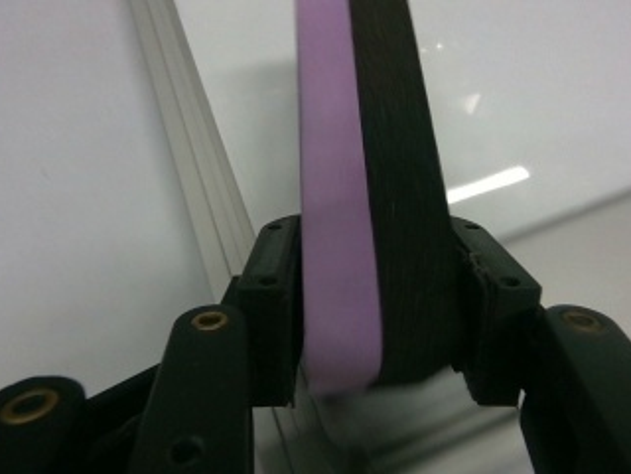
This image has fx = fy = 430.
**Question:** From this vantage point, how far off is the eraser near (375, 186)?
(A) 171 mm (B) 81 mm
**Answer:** B

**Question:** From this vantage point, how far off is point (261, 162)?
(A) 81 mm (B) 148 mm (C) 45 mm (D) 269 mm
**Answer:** B

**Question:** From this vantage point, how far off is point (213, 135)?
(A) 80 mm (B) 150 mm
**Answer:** B

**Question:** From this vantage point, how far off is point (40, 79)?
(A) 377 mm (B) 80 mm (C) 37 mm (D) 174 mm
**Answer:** D

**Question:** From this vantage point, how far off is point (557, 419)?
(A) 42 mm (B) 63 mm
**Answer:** B

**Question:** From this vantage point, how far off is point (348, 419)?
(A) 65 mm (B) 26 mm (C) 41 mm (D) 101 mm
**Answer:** D

